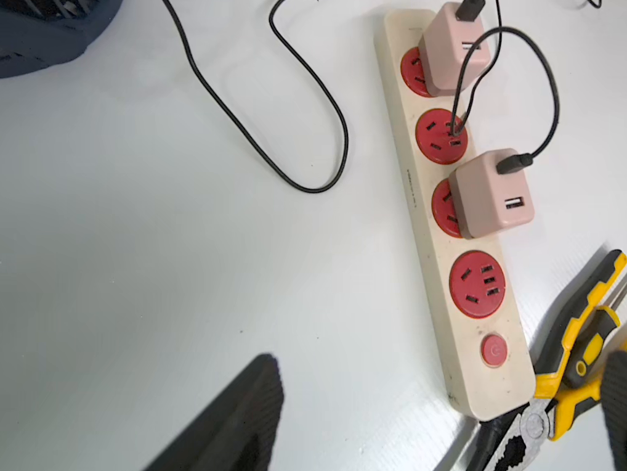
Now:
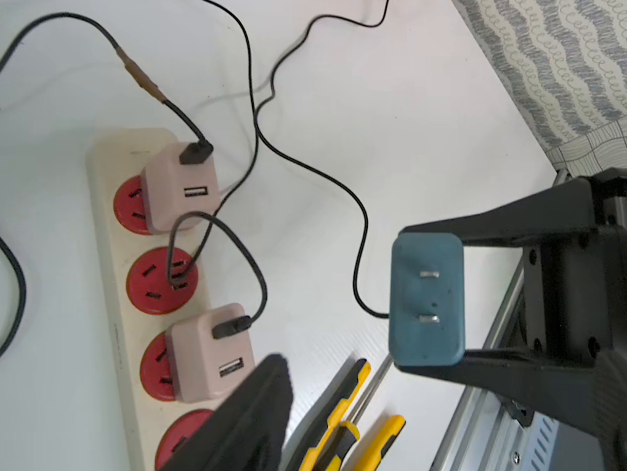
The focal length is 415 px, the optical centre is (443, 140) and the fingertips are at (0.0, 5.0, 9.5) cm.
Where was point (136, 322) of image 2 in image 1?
[425, 168]
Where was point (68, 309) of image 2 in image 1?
[373, 155]
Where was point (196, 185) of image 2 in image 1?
[470, 40]
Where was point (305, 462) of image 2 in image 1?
[569, 328]
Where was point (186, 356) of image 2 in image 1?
[471, 193]
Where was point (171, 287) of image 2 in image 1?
[449, 142]
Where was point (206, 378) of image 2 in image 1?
[495, 209]
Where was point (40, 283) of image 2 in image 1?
[354, 133]
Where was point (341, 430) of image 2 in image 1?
[599, 312]
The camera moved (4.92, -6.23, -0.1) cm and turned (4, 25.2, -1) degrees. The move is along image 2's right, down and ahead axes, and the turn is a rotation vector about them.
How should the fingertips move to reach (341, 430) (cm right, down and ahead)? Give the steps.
In image 1: (599, 312)
Lens distortion: small, but non-square pixels can throw off triangulation
Estimated depth ≈ 30.1 cm
Right of the camera ≈ -7.4 cm
Down from the camera ≈ 19.7 cm
Offset = (right, down, depth) - fingertips = (-7.4, 19.7, 30.1) - (0.0, 5.0, 9.5) = (-7.4, 14.7, 20.6) cm
Is that point where the fingertips would close? no
